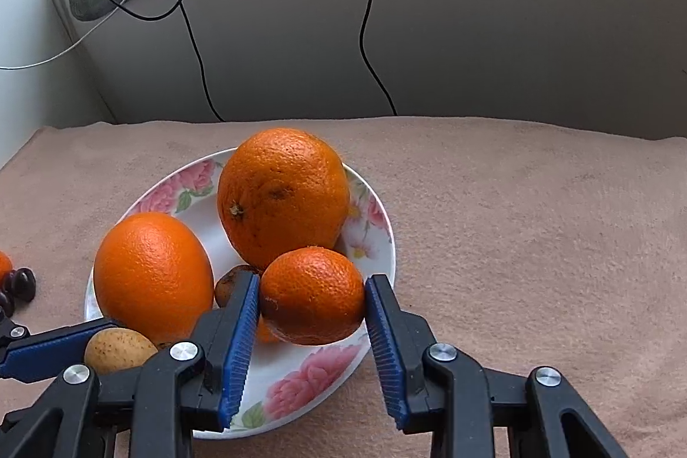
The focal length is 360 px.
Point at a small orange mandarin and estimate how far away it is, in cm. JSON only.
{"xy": [312, 295], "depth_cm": 10.7}
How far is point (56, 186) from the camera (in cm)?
33.0
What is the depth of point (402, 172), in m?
0.237
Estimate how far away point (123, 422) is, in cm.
6.2
